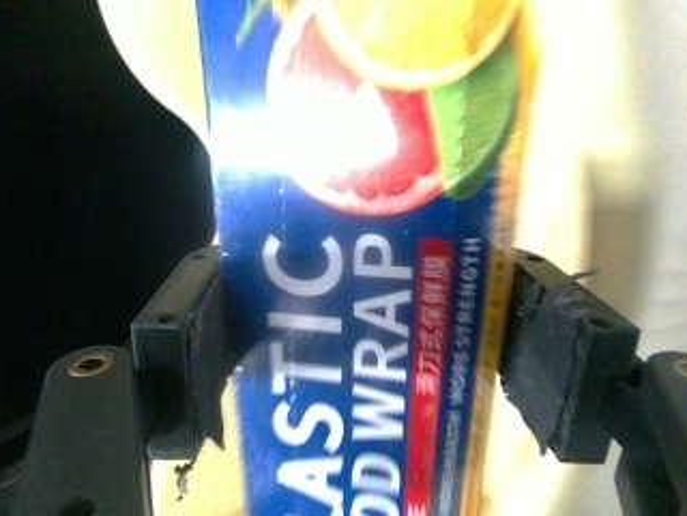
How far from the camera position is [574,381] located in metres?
0.075

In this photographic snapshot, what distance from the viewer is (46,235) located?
2.459 ft

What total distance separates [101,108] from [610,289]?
0.815 meters

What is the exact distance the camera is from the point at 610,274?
0.699ft

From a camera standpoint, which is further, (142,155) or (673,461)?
(142,155)

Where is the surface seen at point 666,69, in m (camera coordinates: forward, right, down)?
(0.182, 0.120, -0.070)

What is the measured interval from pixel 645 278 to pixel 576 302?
15.3 centimetres

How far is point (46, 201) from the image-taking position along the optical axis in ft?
2.436

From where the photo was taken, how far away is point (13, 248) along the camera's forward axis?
0.720 meters

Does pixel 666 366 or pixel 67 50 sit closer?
pixel 666 366

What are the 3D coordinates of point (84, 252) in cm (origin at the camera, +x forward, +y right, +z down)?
(78.6, -45.3, -1.0)

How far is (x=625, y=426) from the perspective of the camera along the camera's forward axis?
7.0cm

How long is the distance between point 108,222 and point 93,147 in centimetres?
13.0

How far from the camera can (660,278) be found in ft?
0.663

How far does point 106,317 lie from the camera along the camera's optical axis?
0.823 meters

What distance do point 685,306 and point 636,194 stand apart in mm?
50

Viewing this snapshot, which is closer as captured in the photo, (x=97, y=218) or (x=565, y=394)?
(x=565, y=394)
